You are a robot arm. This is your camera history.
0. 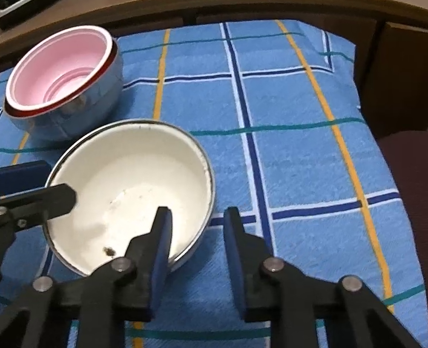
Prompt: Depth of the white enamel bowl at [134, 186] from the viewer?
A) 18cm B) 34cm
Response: A)

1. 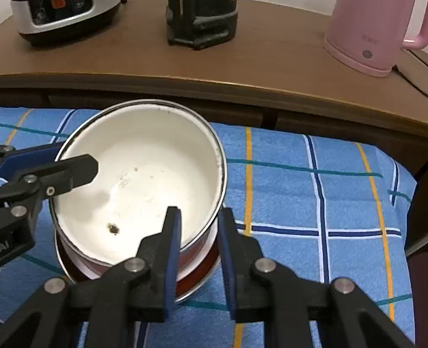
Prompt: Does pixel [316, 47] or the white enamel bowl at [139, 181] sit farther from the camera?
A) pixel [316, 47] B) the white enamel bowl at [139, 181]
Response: A)

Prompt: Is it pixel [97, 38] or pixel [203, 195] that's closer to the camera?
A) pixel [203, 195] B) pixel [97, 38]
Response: A)

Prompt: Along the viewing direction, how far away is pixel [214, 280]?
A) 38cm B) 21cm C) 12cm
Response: B)

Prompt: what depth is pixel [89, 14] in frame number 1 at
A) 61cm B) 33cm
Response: B)

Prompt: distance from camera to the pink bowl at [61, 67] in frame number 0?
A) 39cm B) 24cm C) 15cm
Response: B)

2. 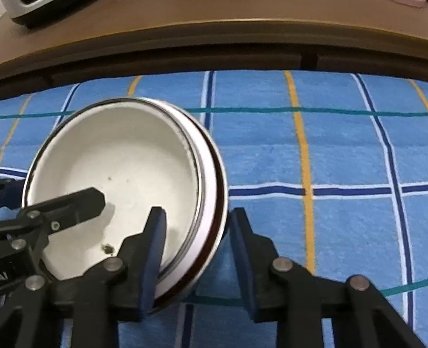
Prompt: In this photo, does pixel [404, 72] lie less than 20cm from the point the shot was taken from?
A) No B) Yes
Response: A)

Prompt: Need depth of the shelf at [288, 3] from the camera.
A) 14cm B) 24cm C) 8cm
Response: B)

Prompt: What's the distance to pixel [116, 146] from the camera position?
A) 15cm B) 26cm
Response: A)

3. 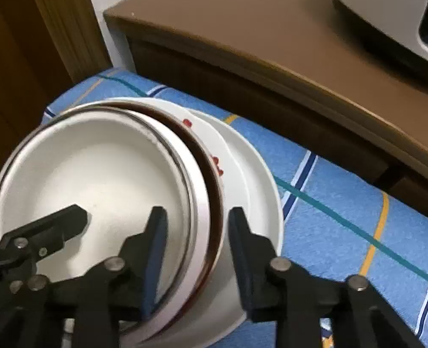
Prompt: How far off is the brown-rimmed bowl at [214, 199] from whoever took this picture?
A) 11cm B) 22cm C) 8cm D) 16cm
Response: A)

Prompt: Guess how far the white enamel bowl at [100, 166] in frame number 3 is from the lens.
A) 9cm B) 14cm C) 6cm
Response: B)

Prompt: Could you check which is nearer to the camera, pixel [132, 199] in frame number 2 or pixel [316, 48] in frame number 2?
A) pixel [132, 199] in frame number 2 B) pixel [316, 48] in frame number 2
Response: A)

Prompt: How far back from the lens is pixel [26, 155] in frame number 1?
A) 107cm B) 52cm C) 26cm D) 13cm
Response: D)

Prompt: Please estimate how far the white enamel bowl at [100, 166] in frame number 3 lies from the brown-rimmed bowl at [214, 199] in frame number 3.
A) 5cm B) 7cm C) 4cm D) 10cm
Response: B)

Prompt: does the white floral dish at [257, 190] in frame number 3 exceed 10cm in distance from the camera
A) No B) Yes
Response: B)

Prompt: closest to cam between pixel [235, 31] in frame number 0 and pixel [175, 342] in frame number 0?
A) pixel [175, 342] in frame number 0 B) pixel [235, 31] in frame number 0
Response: A)

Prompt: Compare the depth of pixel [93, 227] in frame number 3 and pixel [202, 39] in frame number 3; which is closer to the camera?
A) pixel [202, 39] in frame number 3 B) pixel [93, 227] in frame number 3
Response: B)

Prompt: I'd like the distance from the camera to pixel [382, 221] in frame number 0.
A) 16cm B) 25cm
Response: A)

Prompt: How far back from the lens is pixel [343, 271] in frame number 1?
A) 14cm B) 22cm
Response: B)

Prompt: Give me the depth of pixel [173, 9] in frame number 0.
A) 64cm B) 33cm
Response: B)

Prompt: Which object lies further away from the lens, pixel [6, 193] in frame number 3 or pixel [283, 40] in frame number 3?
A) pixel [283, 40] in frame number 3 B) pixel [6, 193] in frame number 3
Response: A)

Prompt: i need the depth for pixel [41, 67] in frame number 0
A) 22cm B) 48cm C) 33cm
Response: A)

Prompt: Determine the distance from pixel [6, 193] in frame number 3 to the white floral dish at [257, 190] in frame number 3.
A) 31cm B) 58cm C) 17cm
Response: C)

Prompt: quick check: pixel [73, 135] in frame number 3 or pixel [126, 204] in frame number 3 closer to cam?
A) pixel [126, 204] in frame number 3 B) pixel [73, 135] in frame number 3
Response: B)

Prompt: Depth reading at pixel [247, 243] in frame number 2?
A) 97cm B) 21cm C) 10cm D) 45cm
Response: C)

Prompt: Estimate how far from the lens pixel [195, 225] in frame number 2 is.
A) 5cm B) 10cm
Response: B)

